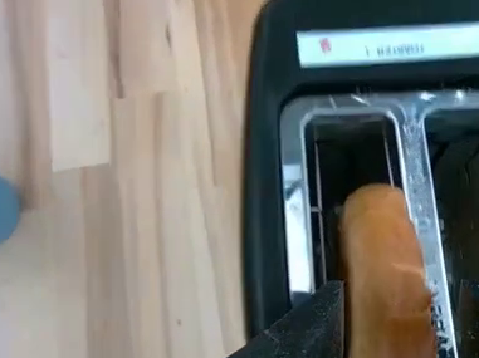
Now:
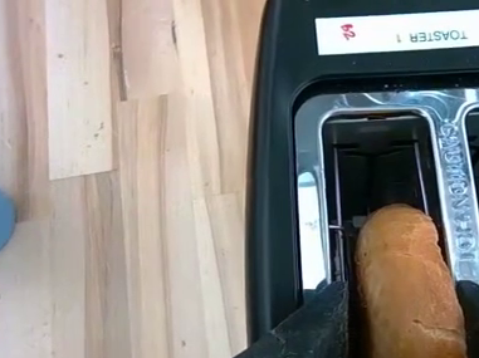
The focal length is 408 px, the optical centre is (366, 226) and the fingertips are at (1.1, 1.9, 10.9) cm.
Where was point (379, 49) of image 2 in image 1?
[351, 61]
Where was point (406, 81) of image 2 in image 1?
[374, 87]
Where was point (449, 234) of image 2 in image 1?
[410, 215]
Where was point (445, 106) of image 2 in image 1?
[408, 109]
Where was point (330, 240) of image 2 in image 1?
[311, 223]
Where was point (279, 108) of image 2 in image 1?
[268, 112]
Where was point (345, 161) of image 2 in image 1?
[324, 154]
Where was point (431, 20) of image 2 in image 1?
[395, 35]
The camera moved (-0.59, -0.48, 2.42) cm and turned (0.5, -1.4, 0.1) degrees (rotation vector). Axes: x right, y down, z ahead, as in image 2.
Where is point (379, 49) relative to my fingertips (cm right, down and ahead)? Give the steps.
Same point in image 1: (351, 61)
Lens distortion: small
Without the rotation = (351, 61) rotated by (-0.5, 1.4, -0.1) degrees = (361, 65)
Shift in x = 361 - 379 = -18 px
Pixels from centre = 361 - 366 = -5 px
Depth = (focal length * move right - pixels from centre * move ahead) / shift = (408 * (-0.59) - (-5) * 2.42) / (-18) = (-240.72 - (-12.1)) / (-18) = -228.62 / (-18) = 12.7 cm
Right of the camera = (x - centre x) * depth / focal length = (379 - 366) * 12.7 / 408 = 0.4 cm
Down from the camera = (y - centre y) * depth / focal length = (49 - 226) * 12.7 / 408 = -5.5 cm
Offset = (right, down, depth) - fingertips = (0.4, -5.5, 12.7) - (1.1, 1.9, 10.9) = (-0.7, -7.4, 1.8) cm
If I closed now, would that point be between the fingertips? no
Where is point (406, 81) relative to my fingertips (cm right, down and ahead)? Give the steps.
Same point in image 1: (374, 87)
Lens distortion: small
Without the rotation = (374, 87) rotated by (-0.5, 1.4, -0.1) degrees = (384, 91)
Shift in x = 384 - 406 = -22 px
Pixels from centre = 384 - 366 = 18 px
Depth = (focal length * move right - pixels from centre * move ahead) / shift = (408 * (-0.59) - 18 * 2.42) / (-22) = (-240.72 - 43.56) / (-22) = -284.28 / (-22) = 12.9 cm
Right of the camera = (x - centre x) * depth / focal length = (406 - 366) * 12.9 / 408 = 1.3 cm
Down from the camera = (y - centre y) * depth / focal length = (81 - 226) * 12.9 / 408 = -4.6 cm
Offset = (right, down, depth) - fingertips = (1.3, -4.6, 12.9) - (1.1, 1.9, 10.9) = (0.2, -6.5, 2.0) cm
If I closed now, would that point be between the fingertips? no
